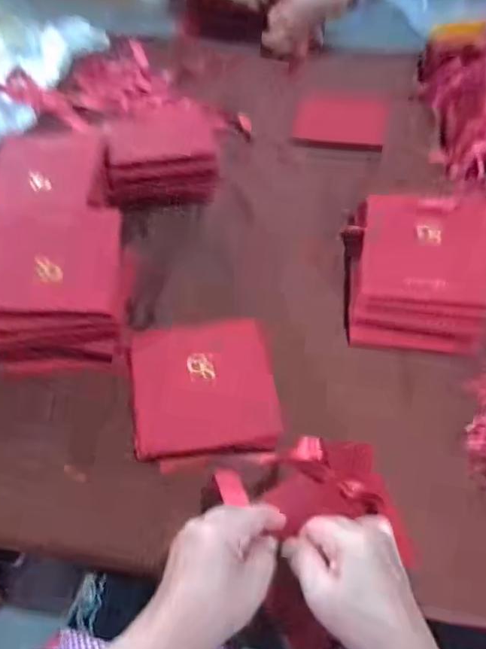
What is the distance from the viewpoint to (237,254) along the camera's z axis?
70.5 cm

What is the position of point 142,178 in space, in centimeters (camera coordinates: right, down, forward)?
(-12.8, -17.5, 67.7)

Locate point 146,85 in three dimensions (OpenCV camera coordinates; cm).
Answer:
(-16.4, -38.3, 92.5)

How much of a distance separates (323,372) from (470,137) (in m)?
0.42

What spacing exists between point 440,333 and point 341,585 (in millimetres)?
334

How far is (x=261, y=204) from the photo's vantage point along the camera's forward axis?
2.476 ft

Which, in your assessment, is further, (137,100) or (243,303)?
(137,100)

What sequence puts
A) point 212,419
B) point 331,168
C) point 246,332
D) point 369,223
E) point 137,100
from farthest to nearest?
point 137,100 → point 331,168 → point 369,223 → point 246,332 → point 212,419

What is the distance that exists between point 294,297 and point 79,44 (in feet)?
2.15

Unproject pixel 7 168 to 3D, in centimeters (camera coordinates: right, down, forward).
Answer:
(-30.4, -19.2, 68.7)

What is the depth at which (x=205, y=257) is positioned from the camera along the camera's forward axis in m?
0.69

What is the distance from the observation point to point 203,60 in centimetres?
99.3

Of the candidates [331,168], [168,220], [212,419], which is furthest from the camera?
[331,168]

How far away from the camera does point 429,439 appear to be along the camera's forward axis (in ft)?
1.82

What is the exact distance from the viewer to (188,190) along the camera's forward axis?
0.70 meters

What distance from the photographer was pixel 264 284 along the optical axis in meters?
0.68

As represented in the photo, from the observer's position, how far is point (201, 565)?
11.93 inches

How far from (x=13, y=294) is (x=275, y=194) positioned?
396 mm

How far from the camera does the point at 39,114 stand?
0.87 meters

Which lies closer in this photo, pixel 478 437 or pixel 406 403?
pixel 478 437

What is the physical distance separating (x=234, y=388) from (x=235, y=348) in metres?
0.05

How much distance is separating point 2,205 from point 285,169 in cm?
39.9

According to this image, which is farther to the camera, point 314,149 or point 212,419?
point 314,149
